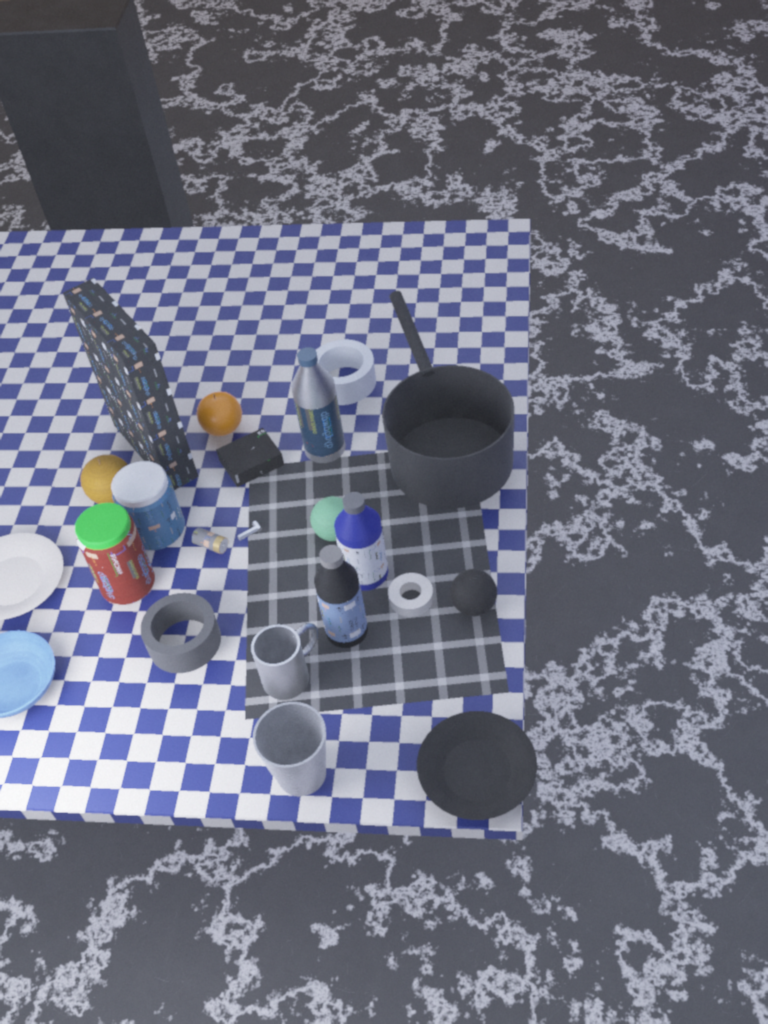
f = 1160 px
Input: So how far away from us is the bottle near (362, 541) in this picture, in metres?
Output: 1.61 m
Input: How far away does the pot near (447, 429) sit from the point where this was shot, in metres?
Output: 1.88 m
Input: Find the depth of the spot at (470, 844). Measure in metres.
Output: 2.09 m
Input: Depth check: which is nearer the camera, the spot at (531, 706) or the jar near (114, 553)?
Output: The jar near (114, 553)
Input: What's the camera depth reading for the spot at (566, 526), in metres?
Output: 2.53 m
Input: Distance to the spot at (324, 926) exceeds distance to the spot at (527, 790) by how much, in metres?
Output: 0.57 m
